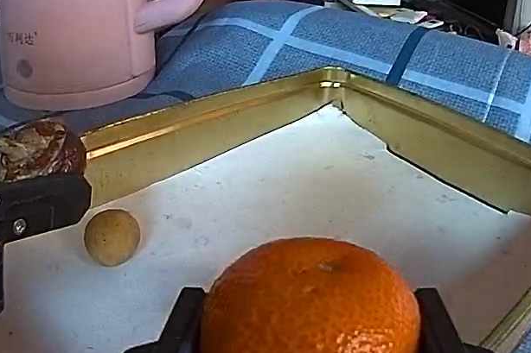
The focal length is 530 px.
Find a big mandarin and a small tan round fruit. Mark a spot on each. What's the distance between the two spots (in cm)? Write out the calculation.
Big mandarin: at (309, 348), depth ≈ 9.1 cm
Small tan round fruit: at (111, 235), depth ≈ 22.1 cm
Gap across the image ≈ 8.6 cm
Depth gap = 22.1 - 9.1 = 13.0 cm
Distance = √(gap across the image² + depth gap²) = √(8.6² + 13.0²) = 15.6 cm
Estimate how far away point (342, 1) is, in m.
2.351
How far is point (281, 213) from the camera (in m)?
0.278
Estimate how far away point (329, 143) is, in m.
0.339
